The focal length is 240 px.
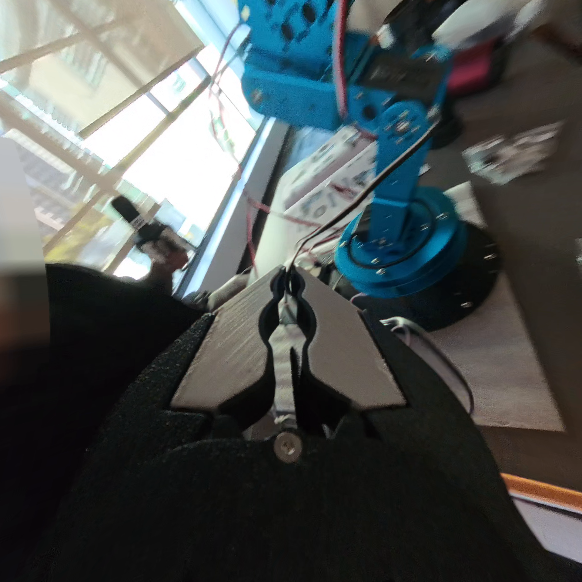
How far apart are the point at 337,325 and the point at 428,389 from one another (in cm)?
3.4

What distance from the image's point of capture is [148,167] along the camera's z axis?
218.2 cm

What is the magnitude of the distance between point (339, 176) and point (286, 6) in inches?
17.89

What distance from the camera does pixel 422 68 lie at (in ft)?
0.436

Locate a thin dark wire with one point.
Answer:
(362,201)

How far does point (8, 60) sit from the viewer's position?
4.865ft

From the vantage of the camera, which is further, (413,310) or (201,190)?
(201,190)

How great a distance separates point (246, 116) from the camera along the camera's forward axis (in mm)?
3519

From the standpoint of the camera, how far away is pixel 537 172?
0.874ft

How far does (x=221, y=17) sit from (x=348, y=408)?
17.590 ft

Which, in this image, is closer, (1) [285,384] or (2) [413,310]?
(2) [413,310]

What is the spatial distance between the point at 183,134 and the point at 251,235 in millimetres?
1308

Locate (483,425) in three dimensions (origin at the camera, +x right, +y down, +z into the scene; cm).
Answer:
(14.8, 10.4, 18.8)

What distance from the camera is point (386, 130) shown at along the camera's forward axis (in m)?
0.137

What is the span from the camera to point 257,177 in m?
2.888

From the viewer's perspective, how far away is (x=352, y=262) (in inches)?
10.28

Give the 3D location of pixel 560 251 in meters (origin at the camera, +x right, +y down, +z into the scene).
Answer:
(0.238, -0.035, 0.215)

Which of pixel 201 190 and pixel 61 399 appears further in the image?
pixel 201 190
